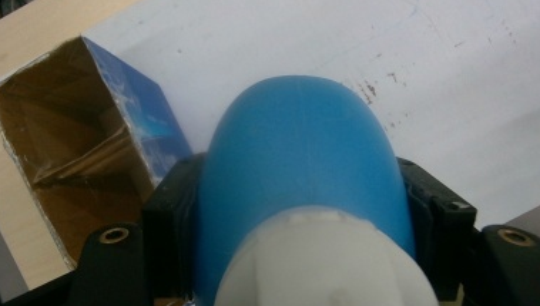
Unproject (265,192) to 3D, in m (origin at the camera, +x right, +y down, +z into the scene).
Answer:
(-0.001, 0.009, 0.073)

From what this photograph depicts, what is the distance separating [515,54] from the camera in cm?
41.6

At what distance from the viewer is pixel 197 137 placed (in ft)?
1.384

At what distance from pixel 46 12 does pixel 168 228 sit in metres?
0.537

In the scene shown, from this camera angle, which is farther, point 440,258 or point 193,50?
point 193,50

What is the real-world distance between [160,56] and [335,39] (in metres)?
0.242

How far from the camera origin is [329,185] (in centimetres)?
7.3

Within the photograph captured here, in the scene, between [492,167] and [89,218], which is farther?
[492,167]

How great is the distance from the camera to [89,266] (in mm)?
59

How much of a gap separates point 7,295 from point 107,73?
1.325 m

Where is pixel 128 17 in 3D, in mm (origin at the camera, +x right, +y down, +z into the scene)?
(-199, -190, 428)

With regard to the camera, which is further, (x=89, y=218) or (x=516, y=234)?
(x=89, y=218)

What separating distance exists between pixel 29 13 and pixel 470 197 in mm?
682

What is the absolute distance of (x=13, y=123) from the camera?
275 millimetres

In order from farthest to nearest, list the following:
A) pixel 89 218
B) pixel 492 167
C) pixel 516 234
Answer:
pixel 492 167 → pixel 89 218 → pixel 516 234

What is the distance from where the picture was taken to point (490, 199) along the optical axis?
0.414 metres

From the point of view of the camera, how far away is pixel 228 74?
423 millimetres

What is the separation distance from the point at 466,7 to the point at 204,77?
366 millimetres

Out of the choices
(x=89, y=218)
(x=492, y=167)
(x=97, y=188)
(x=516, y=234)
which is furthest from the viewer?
(x=492, y=167)

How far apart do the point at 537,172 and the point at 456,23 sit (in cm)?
22.5

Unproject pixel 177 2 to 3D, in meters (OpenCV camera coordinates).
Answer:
(-0.130, -0.211, 0.427)

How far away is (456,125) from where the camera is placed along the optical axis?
0.416 m

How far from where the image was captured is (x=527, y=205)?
413mm
